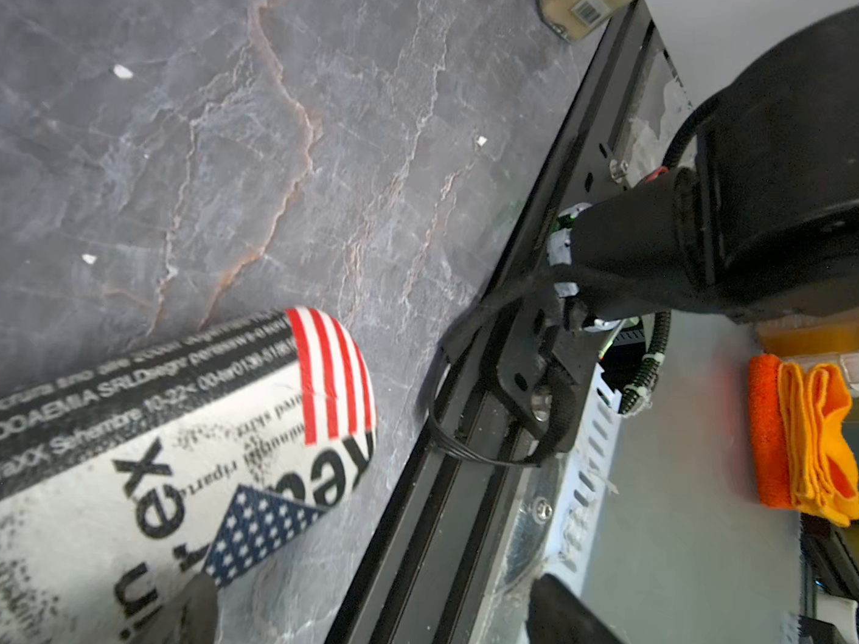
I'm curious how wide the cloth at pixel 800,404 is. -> 8.3 centimetres
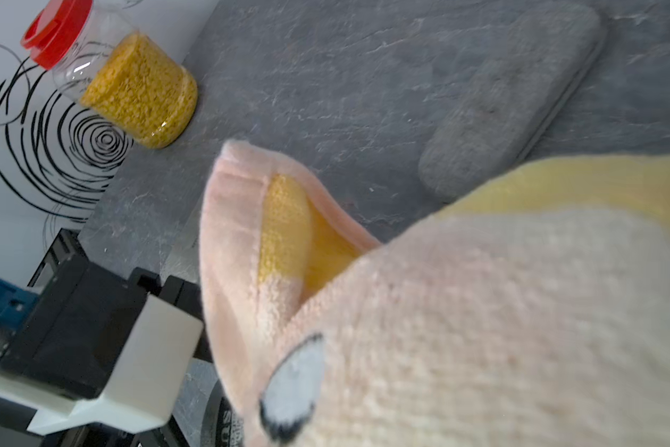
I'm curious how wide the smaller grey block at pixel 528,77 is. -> 6.4 centimetres
